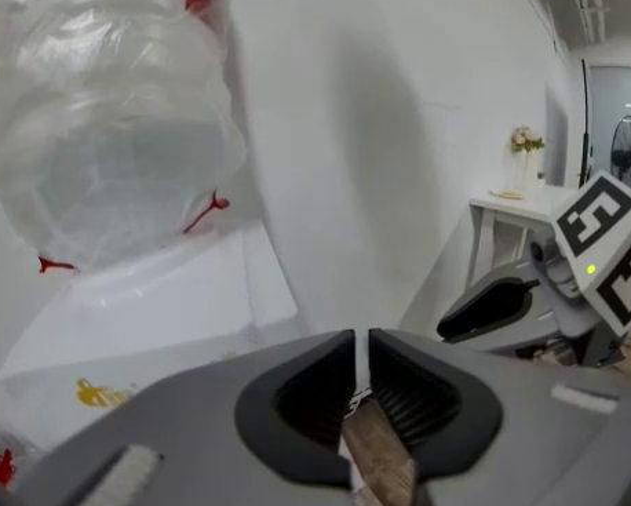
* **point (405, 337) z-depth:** 9.4 cm
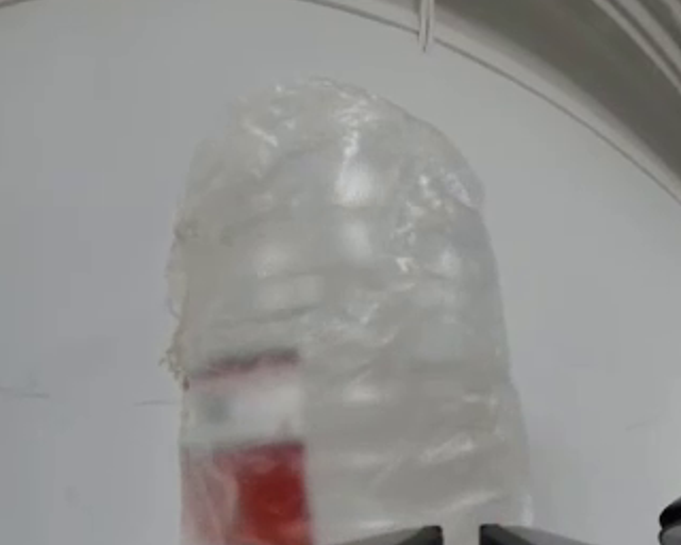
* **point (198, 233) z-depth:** 20.8 cm
